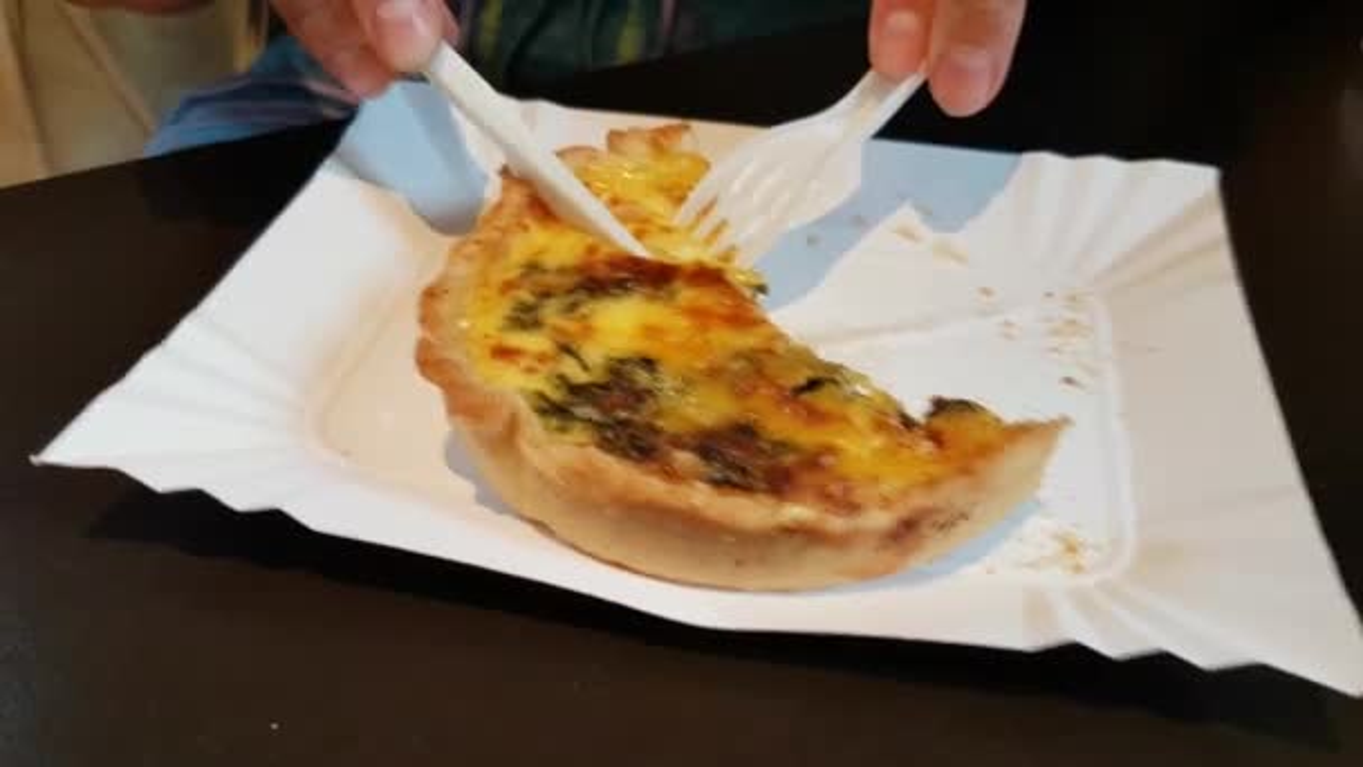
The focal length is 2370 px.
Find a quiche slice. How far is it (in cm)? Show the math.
Location: (691, 400)
Edge pixels: (440, 274), (974, 534)
Size in pixels = sqrt((974 - 440)^2 + (534 - 274)^2) = 594 px
Actual size ≈ 11.0 cm
Depth = focal length * actual size / size in pixels = 2370 * 11.0 / 594 = 43.9 cm
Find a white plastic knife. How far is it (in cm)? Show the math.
Location: (525, 151)
Edge pixels: (431, 57), (635, 254)
Size in pixels = sqrt((635 - 431)^2 + (254 - 57)^2) = 284 px
Actual size ≈ 5.9 cm
Depth = focal length * actual size / size in pixels = 2370 * 5.9 / 284 = 49.2 cm
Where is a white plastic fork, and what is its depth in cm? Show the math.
Location: (790, 171)
Edge pixels: (700, 236), (922, 75)
Size in pixels = sqrt((922 - 700)^2 + (236 - 75)^2) = 274 px
Actual size ≈ 6.0 cm
Depth = focal length * actual size / size in pixels = 2370 * 6.0 / 274 = 51.9 cm
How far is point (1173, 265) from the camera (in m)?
0.53
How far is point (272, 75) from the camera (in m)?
0.63
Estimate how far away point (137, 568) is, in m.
0.42
